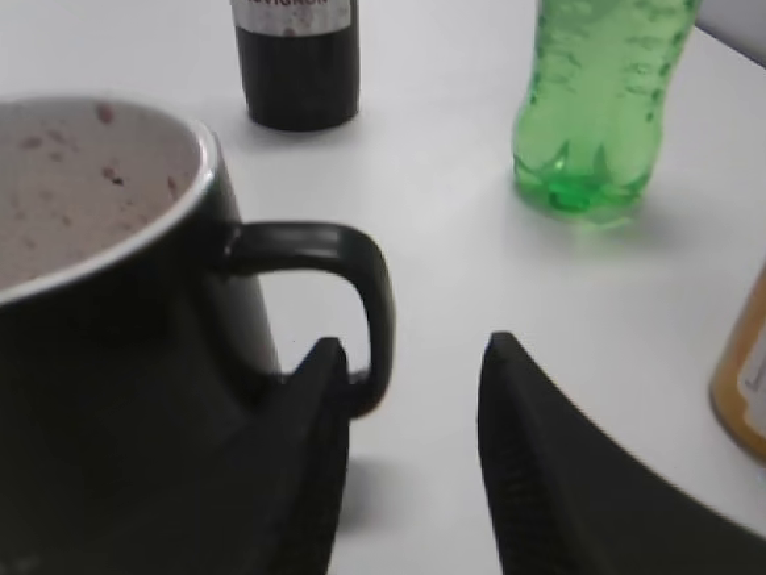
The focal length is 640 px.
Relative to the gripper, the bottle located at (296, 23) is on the left.
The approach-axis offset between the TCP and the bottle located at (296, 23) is 20.7 cm.
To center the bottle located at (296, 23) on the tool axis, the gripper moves 5.0 cm left and 4.8 cm up.
